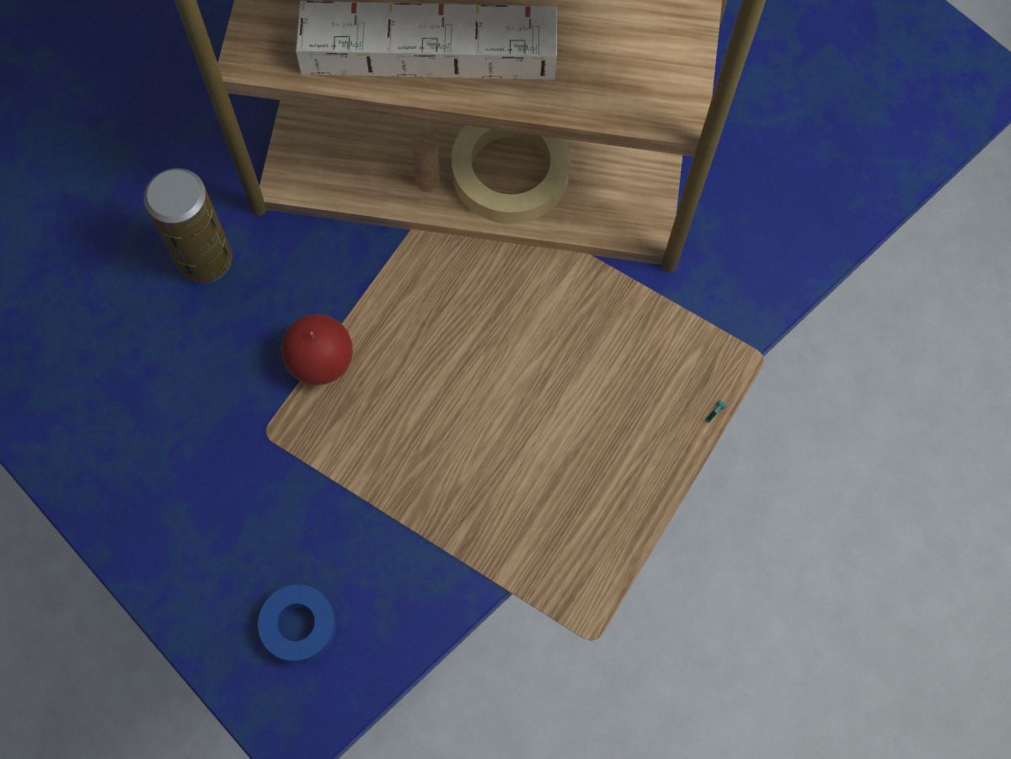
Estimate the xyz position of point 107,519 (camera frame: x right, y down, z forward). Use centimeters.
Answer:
(-35.4, 12.5, 113.3)

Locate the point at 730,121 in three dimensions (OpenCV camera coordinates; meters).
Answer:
(0.227, -0.259, 1.283)

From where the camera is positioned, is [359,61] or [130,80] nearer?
[359,61]

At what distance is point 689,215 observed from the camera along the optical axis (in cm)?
111.3

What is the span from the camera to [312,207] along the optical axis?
122.4 centimetres

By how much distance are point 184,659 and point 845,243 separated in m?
0.72

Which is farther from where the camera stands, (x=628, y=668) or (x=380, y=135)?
(x=628, y=668)

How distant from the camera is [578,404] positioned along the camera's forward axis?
1175mm

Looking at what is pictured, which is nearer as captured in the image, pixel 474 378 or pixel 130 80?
pixel 474 378

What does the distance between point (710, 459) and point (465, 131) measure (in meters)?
0.82

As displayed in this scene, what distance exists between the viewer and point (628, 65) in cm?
104.3

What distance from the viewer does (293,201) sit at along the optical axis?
1226 mm

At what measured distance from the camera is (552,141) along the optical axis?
1225 mm

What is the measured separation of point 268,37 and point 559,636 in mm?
1022

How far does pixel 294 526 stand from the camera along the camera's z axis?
113.4cm

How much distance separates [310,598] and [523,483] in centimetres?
21.3

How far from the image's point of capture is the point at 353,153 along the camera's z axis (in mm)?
1244
